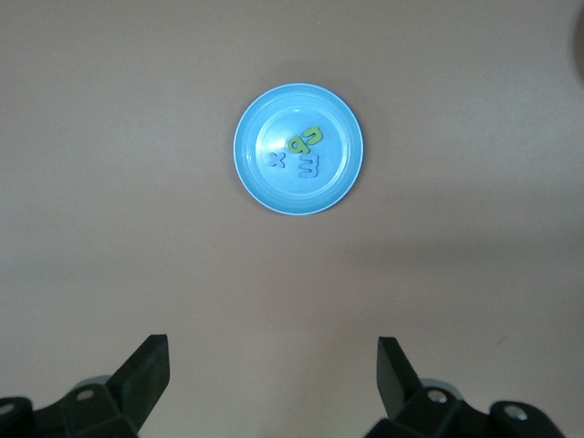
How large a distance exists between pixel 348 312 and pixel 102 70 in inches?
22.11

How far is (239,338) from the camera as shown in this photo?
2.049 feet

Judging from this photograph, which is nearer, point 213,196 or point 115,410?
point 115,410

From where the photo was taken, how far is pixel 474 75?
530 millimetres

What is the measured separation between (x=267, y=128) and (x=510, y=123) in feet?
1.227

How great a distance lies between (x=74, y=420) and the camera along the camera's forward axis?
0.306 feet

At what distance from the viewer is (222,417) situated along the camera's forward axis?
0.655 meters

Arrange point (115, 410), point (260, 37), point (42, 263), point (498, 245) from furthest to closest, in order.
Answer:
1. point (42, 263)
2. point (498, 245)
3. point (260, 37)
4. point (115, 410)

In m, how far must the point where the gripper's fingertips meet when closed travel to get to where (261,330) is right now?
0.475

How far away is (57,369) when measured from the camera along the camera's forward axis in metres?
0.655

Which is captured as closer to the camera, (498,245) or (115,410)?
(115,410)

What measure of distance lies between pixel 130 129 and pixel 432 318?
1.947 feet

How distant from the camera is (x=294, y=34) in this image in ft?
1.748

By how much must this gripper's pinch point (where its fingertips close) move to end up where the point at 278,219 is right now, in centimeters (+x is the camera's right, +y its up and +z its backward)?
(-1.6, 6.8, -41.9)

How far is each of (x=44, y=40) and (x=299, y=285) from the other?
0.565m

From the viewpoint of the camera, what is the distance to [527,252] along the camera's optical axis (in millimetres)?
573

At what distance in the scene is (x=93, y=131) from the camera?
22.60 inches

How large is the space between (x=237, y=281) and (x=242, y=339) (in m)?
0.108

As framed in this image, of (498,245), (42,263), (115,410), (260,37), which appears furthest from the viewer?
(42,263)

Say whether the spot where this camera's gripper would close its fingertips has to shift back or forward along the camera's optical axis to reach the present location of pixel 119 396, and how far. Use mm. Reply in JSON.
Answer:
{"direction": "back", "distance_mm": 52}

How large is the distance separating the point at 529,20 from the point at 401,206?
1.064 feet

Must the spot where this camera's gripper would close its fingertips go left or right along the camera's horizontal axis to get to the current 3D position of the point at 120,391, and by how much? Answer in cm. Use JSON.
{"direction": "left", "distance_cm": 4.6}

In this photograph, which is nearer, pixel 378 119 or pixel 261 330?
pixel 378 119

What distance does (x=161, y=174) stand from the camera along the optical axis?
22.87 inches

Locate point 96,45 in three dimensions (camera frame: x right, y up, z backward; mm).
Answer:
(-312, 279, -550)

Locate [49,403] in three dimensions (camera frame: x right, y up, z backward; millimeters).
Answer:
(-467, -345, -668)

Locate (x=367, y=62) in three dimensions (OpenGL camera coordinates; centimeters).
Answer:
(11.0, 24.4, -53.5)
